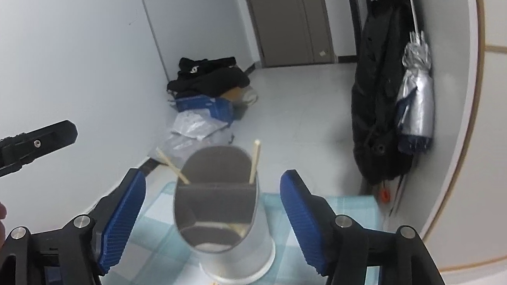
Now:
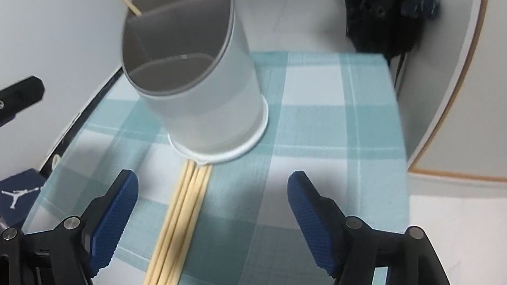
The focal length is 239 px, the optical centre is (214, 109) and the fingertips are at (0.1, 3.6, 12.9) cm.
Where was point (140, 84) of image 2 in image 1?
[186, 239]
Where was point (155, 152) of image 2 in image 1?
[186, 270]
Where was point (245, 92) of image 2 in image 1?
[260, 248]
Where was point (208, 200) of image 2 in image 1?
out of view
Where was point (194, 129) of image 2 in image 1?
[222, 268]
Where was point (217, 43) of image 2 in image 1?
[245, 222]
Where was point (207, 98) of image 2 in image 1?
[234, 256]
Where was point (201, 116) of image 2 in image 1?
[228, 263]
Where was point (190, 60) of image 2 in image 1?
[225, 231]
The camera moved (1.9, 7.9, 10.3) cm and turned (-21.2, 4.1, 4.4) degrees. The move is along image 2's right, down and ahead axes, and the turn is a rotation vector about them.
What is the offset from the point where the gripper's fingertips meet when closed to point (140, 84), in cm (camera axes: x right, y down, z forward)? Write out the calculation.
Same point in image 1: (186, 239)
Lens distortion: too large to triangulate
Depth ≈ 19.8 cm
Right of the camera ≈ -6.3 cm
Down from the camera ≈ -2.2 cm
Offset = (right, down, depth) − fingertips = (-6.3, -2.2, 19.8) − (0.1, 3.6, 12.9) = (-6.4, -5.8, 6.9) cm
Is that point where the fingertips would close? no
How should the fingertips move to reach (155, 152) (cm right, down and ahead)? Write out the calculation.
Same point in image 1: (186, 270)
Lens distortion: large, but it has little effect on this depth
With the camera's turn undone = (186, 270) rotated by (21.2, -4.1, -4.4) degrees = (182, 166)
Shift in x = 182 − 155 = 27 px
Pixels from centre = 182 − 214 = -32 px
Depth = (focal length × move right − pixels from centre × move ahead) / shift = (239 × 1.9 − (-32) × 10.3) / 27 = (454.1 − (-329.6)) / 27 = 783.7 / 27 = 29.0 cm
Right of the camera ≈ -7.4 cm
Down from the camera ≈ 5.5 cm
Offset = (right, down, depth) − fingertips = (-7.4, 5.5, 29.0) − (0.1, 3.6, 12.9) = (-7.5, 1.9, 16.1) cm
Is that point where the fingertips would close? no
